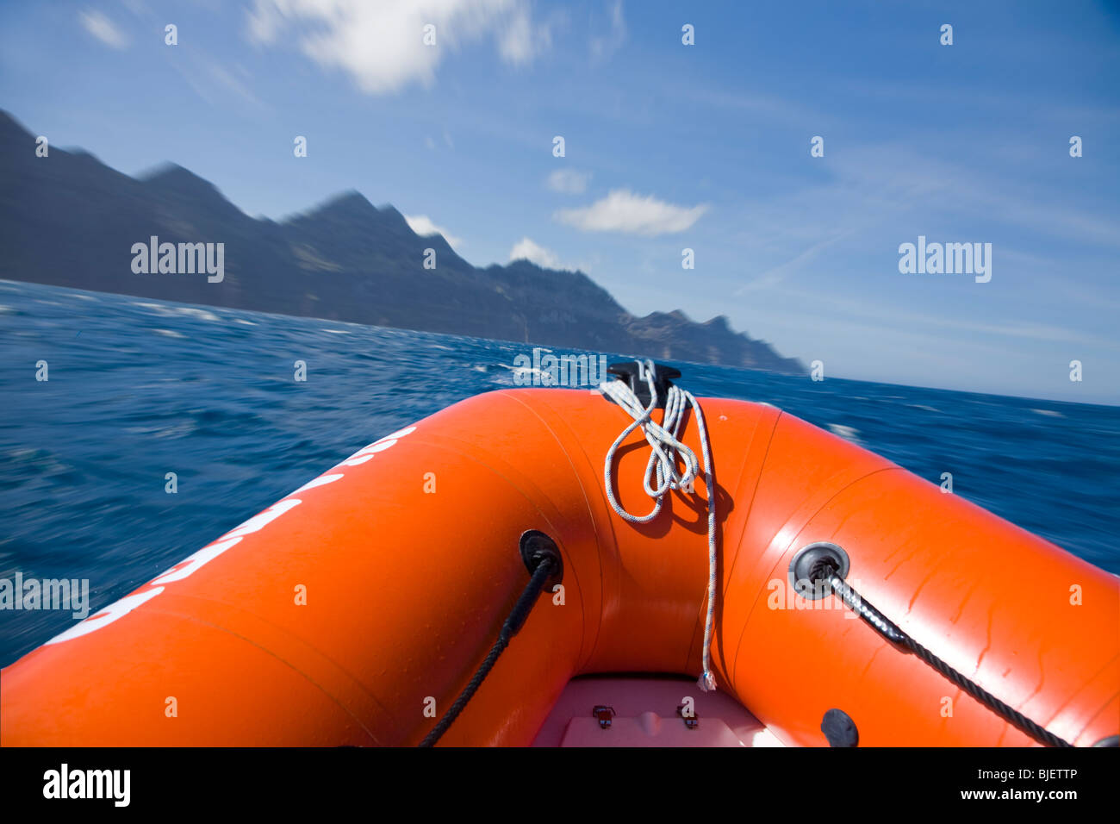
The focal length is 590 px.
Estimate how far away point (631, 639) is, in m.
0.924
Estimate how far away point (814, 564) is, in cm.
78.8
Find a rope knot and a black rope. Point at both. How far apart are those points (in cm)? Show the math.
Rope knot: pixel (667, 470), depth ~ 87.0 cm
Black rope: pixel (932, 659), depth ~ 66.7 cm
Gap across the image ~ 32.6 cm
Depth gap = 87.0 - 66.7 = 20.3 cm
Straight-line distance = sqrt(gap across the image**2 + depth gap**2) = sqrt(32.6**2 + 20.3**2) = 38.4 cm
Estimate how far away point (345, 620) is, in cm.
61.0
